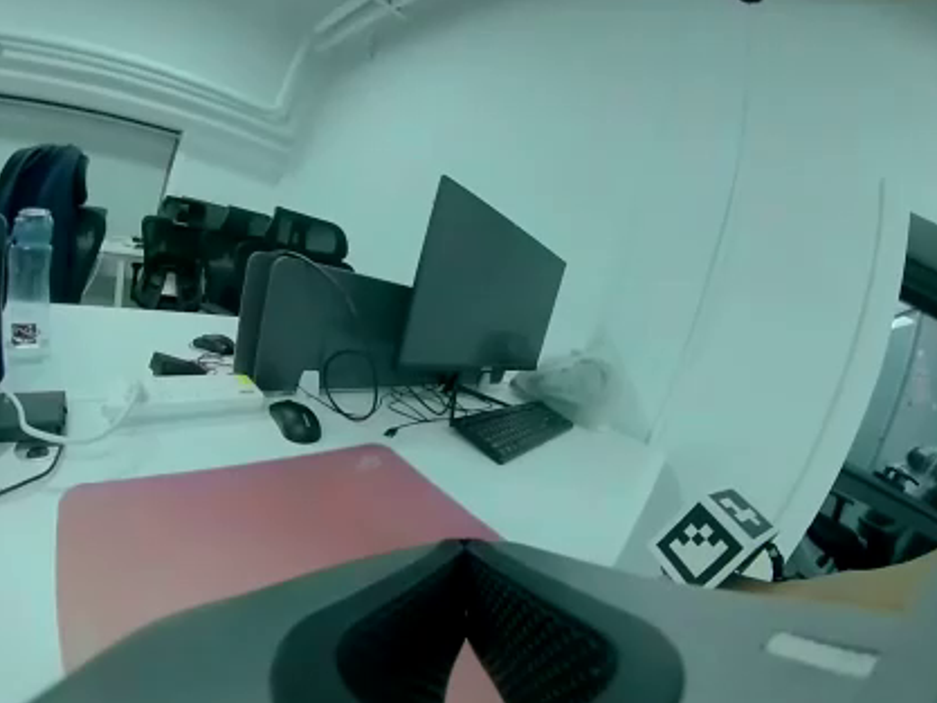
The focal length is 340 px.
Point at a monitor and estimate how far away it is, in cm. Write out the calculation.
Pixel: (486, 288)
Opposite edges: (464, 371), (504, 217)
Size in the image = √((504 - 464)² + (371 - 217)²) = 159 px
Real size ≈ 35.6 cm
Distance from the camera = focal length × real size / size in the image = 340 × 35.6 / 159 = 76.1 cm
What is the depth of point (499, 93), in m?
1.42
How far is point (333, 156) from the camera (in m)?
2.28
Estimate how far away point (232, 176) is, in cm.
250.2
